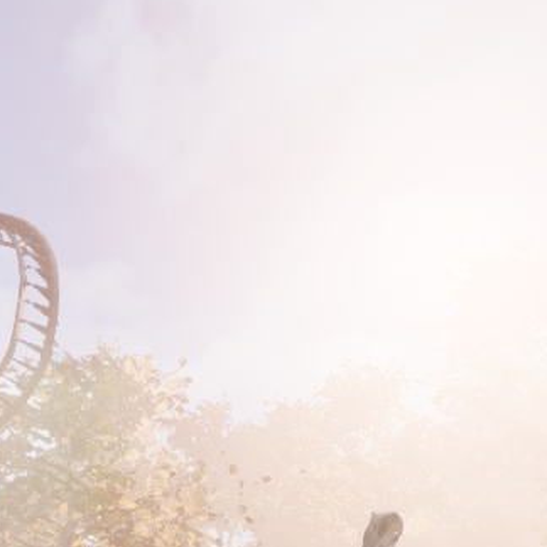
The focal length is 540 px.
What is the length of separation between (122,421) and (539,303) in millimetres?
45648

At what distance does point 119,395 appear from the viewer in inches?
1197

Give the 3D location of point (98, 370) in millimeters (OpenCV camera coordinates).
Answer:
(-10867, 6120, 31649)

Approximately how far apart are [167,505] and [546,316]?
46.4m

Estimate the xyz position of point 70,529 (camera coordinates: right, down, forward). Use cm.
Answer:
(-1195, 1505, 2830)

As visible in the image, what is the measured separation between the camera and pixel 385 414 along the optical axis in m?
58.9

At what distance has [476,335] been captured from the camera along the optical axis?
6146 centimetres

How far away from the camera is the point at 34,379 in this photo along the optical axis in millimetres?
20035

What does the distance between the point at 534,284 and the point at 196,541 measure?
48.8 meters

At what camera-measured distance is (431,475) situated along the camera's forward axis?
54.2 meters

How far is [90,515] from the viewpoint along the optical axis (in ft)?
85.0

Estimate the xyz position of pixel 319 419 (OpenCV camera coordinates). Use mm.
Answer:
(4661, 15874, 56414)

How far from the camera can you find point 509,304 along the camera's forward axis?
205 ft

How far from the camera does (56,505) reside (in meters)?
24.3

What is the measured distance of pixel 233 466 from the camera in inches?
788

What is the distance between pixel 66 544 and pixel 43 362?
13432 millimetres
